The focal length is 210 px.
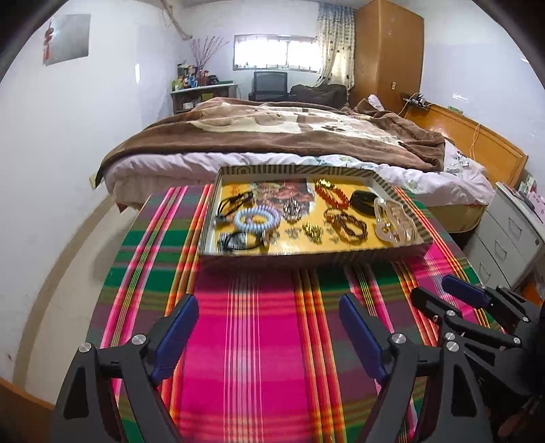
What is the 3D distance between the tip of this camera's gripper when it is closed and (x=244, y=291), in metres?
0.101

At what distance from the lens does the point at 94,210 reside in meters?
1.054

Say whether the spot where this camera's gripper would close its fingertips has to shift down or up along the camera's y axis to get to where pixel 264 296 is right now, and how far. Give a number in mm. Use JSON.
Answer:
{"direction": "down", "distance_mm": 28}

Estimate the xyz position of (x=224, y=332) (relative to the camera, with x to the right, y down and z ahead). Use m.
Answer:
(-0.045, 0.092, 0.188)

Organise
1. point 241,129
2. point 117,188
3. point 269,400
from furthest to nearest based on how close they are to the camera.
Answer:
1. point 241,129
2. point 117,188
3. point 269,400

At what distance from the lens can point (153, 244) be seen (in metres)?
0.272

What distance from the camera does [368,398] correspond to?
0.134 m

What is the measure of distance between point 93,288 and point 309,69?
3.126 meters

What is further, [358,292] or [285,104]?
[285,104]

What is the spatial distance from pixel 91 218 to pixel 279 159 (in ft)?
4.286

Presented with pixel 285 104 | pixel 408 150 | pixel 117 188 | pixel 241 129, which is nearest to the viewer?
pixel 117 188

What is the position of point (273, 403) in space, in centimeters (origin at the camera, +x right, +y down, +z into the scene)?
(0.2, 14.1, 13.8)

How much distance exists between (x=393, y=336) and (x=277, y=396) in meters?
0.127

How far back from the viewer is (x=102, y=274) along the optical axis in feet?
2.639

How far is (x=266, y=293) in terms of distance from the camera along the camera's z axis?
224 mm

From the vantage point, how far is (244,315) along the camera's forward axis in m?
0.203

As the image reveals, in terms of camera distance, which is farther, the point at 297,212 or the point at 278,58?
the point at 278,58

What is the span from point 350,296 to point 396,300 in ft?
0.522

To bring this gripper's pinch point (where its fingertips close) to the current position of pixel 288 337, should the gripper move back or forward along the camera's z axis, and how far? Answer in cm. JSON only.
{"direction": "forward", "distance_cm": 5.7}

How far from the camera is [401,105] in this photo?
1.527 meters

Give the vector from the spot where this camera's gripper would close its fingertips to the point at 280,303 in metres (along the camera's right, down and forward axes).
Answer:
(0.011, 0.034, 0.085)

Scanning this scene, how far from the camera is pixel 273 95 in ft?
7.218

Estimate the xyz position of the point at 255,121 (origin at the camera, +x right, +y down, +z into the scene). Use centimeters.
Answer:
(-7.3, -58.6, 93.5)

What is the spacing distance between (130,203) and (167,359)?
2.527 feet

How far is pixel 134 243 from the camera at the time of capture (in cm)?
27.2

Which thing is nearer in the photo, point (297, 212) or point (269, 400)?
point (269, 400)

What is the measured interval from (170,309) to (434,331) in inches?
12.20
